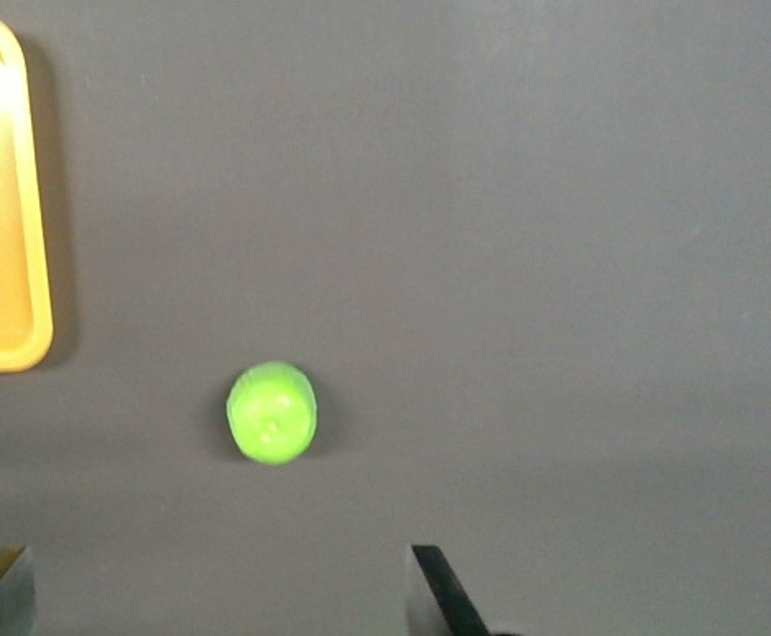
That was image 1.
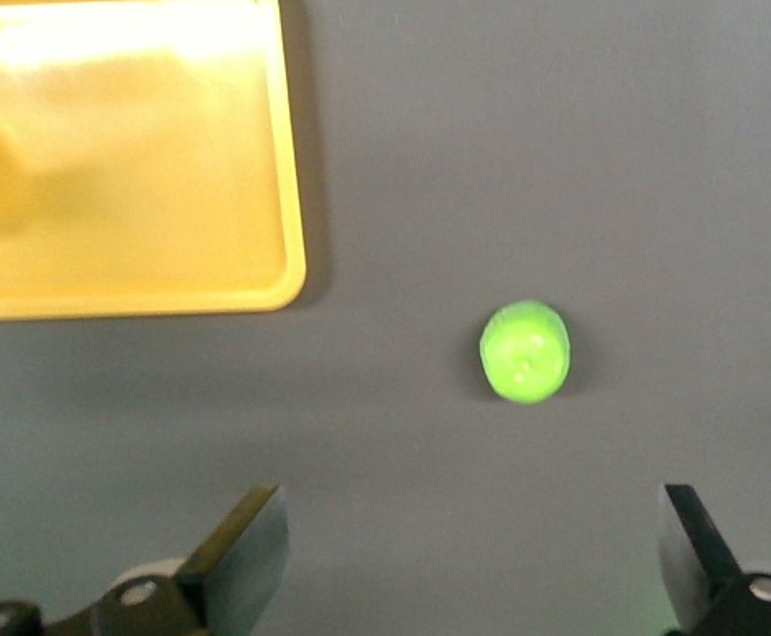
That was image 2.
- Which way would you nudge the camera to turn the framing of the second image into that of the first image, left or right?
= right
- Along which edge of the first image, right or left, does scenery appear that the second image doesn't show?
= right
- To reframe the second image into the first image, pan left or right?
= right
